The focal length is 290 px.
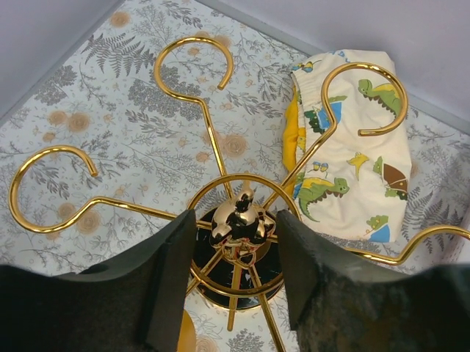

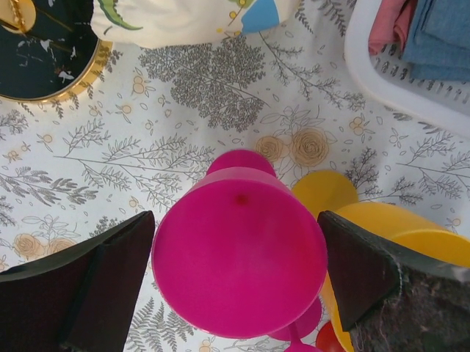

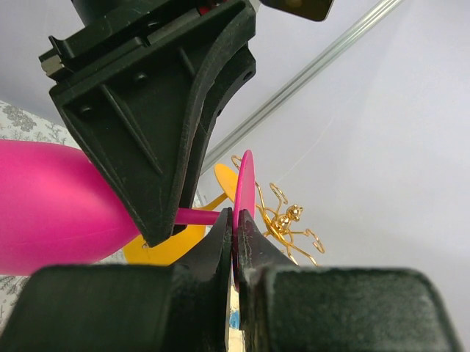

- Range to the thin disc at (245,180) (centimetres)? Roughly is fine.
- 16 centimeters.
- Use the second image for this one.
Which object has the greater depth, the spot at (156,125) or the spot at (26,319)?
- The spot at (156,125).
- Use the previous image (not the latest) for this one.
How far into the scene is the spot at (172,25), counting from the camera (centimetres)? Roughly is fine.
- 22 centimeters.
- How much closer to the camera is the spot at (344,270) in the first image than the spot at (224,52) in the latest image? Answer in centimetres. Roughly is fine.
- 6 centimeters.
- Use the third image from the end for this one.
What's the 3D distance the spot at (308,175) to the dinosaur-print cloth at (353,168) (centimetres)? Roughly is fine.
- 7 centimeters.
